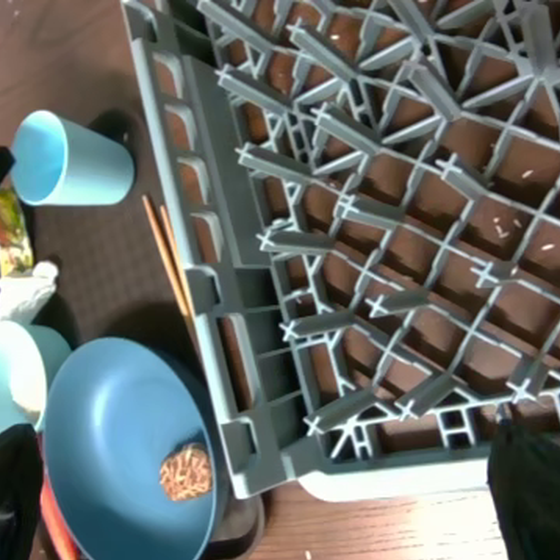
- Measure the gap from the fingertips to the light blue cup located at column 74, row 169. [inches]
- 14 in
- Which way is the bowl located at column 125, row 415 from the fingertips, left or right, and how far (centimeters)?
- 14 cm left
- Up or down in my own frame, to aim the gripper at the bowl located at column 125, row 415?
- down
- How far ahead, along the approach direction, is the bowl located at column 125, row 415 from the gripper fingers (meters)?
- 0.30 m
